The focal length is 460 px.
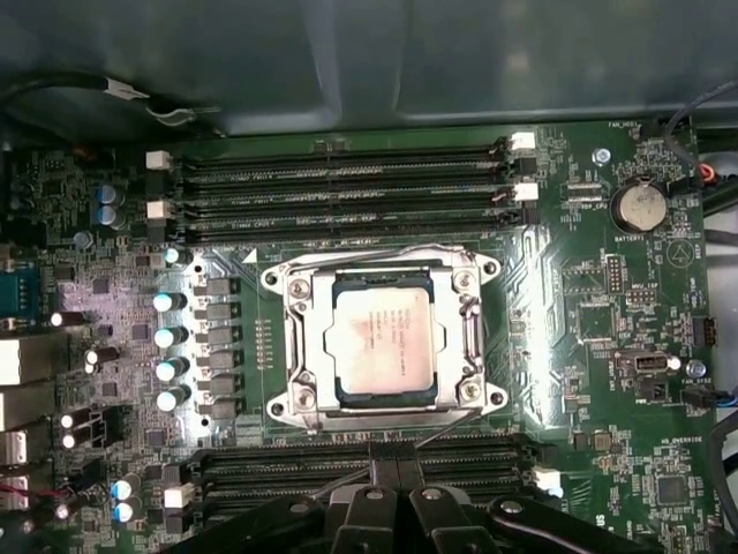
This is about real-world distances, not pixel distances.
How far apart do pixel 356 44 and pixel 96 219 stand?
0.454ft

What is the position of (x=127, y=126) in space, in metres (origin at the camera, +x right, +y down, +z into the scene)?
(-0.097, -0.063, 0.183)

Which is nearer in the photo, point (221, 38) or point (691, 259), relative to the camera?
point (221, 38)

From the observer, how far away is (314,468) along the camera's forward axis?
0.193 m

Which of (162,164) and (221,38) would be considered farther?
(162,164)

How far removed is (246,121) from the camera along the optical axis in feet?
0.627

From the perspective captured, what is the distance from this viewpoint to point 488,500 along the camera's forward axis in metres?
0.190

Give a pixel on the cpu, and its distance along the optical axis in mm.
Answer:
(383, 339), 189 mm

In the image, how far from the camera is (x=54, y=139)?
17.6cm

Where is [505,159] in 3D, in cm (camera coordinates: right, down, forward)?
(5.9, -5.2, 19.3)

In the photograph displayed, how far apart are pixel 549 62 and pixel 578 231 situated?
0.250 ft

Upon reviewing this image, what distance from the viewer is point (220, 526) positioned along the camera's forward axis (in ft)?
0.300

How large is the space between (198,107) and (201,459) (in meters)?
0.141

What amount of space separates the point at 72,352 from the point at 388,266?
142 millimetres

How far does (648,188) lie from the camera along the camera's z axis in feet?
0.634

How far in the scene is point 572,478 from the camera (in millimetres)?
196

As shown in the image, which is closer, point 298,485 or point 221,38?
point 221,38

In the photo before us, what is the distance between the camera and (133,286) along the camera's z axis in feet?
0.648
